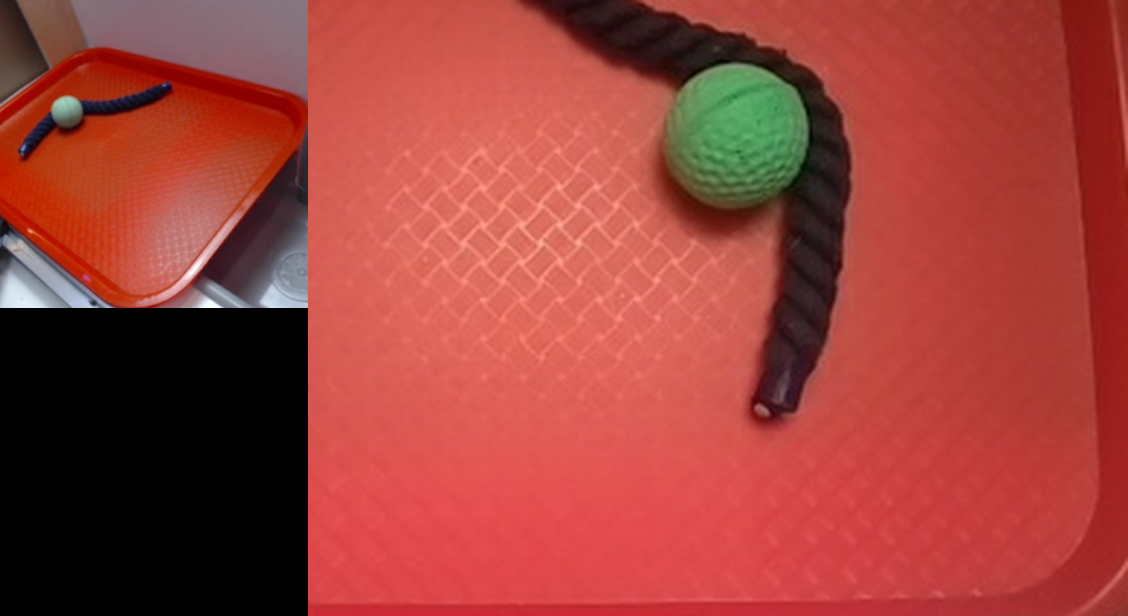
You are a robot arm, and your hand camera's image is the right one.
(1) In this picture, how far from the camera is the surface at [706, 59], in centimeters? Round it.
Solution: 31cm.
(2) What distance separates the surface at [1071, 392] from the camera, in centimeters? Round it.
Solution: 32cm.
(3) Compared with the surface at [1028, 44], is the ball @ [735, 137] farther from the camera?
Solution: No.
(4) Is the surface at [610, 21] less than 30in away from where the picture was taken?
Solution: Yes.
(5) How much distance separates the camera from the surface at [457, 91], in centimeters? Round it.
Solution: 30cm.
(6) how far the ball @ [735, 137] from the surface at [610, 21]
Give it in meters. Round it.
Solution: 0.06m.
